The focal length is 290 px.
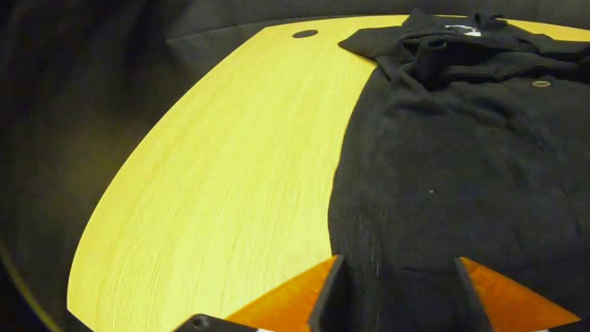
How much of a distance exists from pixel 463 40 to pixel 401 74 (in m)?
0.082

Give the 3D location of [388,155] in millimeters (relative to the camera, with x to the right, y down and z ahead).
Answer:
(66, -8, 194)

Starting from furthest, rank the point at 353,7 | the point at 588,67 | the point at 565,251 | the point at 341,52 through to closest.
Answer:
the point at 353,7 > the point at 341,52 > the point at 588,67 > the point at 565,251

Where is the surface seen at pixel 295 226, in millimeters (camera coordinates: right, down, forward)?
(-1, 43, 177)

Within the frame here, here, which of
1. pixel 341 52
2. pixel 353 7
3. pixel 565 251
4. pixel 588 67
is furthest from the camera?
pixel 353 7

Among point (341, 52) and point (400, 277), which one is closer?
point (400, 277)

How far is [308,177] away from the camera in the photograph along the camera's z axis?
8.11 inches

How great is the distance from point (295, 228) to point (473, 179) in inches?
4.73

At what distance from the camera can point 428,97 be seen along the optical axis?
222 millimetres

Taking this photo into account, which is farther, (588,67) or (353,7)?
(353,7)

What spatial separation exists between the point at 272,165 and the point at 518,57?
0.934ft

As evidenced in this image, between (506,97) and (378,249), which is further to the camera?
(506,97)

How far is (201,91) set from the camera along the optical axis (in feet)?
1.260

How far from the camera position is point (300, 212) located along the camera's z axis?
7.26 inches

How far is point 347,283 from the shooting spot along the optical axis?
13.6cm

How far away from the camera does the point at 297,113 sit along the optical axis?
0.277 meters

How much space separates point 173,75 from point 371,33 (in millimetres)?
762

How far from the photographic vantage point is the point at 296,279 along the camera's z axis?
0.412ft

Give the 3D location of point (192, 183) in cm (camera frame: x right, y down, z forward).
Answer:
(-9.0, 1.8, 23.5)

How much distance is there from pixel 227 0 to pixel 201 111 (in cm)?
64.8

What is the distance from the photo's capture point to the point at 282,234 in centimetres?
17.4

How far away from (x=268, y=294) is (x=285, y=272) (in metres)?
0.041

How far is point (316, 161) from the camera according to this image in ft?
0.712
